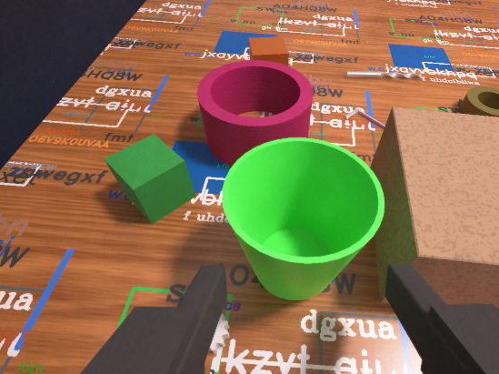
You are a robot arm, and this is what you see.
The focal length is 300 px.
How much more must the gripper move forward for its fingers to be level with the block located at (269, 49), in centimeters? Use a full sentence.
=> Along the gripper's pointing direction, the block located at (269, 49) lies ahead of the fingertips by 22.0cm.
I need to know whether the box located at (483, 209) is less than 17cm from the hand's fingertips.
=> yes
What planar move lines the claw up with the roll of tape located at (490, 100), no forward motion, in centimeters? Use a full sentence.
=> The end effector points straight at the roll of tape located at (490, 100) after shifting 21.4cm to the right and 10.1cm up.
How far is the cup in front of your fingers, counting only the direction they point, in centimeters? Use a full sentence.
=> Only counting the approach direction, the cup is forward of the fingertip plane by 7.1cm.
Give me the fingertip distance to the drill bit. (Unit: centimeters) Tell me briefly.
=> Distance from the fingertips to the drill bit: 30.7cm.
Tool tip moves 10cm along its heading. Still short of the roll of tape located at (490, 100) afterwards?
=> yes
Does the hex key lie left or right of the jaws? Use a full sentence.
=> The side of the gripper that the hex key is on is the right.
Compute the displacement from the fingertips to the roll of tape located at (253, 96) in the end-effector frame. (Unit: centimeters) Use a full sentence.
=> The TCP reaches the roll of tape located at (253, 96) after a tool-frame translation of 4.3cm to the left, 10.3cm up and 18.9cm forward.
